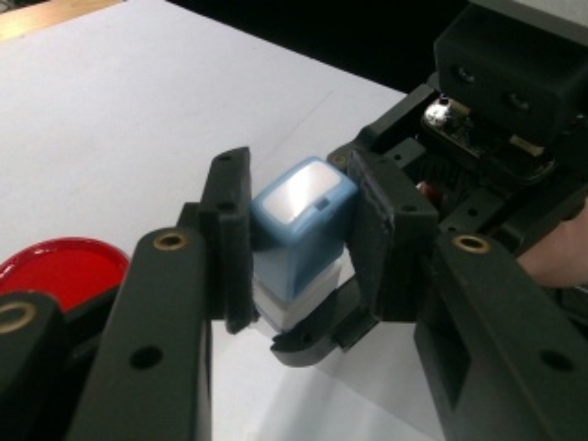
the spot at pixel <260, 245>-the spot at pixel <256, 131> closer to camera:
The spot at pixel <260, 245>
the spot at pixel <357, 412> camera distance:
20.5 centimetres
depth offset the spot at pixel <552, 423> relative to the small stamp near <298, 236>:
-4.8 centimetres
